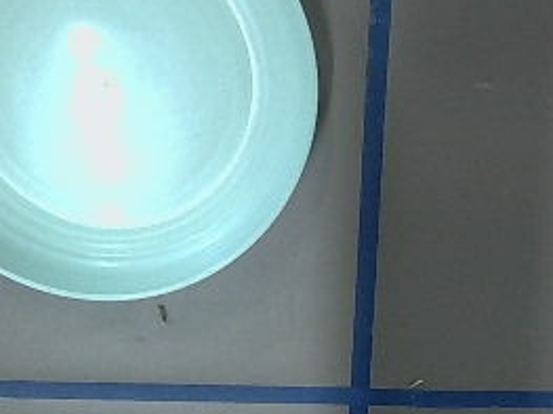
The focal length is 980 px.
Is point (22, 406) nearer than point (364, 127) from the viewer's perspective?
No

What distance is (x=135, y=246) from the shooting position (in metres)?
0.473

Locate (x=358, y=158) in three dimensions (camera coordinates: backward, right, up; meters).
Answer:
(-0.470, 0.039, 0.023)

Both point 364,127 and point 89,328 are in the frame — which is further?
point 89,328

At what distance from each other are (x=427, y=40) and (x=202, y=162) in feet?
0.391

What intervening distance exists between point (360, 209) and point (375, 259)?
2.7cm

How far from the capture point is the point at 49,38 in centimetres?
45.4

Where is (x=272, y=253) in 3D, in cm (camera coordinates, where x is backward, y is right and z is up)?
(-48.5, -0.2, -2.3)

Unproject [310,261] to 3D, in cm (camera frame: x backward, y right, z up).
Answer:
(-48.5, 1.7, -2.7)

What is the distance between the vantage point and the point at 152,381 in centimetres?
50.4

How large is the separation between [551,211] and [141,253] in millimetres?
199

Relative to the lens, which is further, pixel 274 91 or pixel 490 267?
pixel 490 267

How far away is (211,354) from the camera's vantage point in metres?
0.499

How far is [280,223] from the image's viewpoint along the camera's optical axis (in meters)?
0.480

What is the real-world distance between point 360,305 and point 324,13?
144 millimetres

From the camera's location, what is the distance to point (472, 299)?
0.488 m

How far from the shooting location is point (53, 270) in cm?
46.9

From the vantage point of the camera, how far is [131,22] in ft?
1.483

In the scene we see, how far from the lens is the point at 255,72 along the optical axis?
0.452 meters

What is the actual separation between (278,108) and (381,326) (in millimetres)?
125

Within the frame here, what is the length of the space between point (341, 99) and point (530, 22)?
0.094 meters
